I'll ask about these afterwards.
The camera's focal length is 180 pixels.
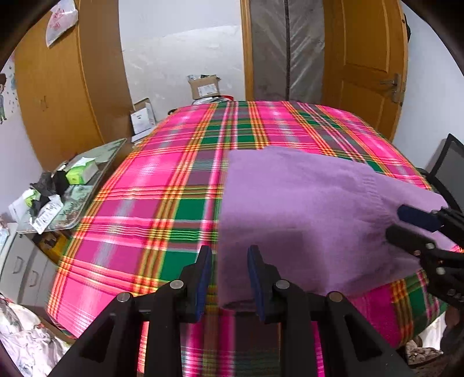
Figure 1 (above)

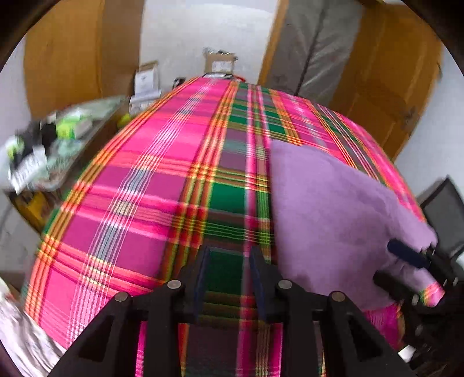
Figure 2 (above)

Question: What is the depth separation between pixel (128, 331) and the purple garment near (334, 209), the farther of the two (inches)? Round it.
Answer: 4

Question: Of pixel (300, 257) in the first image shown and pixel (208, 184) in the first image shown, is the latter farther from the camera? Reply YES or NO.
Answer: YES

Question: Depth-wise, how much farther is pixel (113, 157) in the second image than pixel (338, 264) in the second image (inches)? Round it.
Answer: 3

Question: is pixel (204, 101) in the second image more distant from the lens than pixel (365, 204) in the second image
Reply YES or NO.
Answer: YES

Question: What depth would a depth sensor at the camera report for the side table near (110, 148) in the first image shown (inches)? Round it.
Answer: 28

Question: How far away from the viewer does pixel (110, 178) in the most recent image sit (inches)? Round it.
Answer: 7

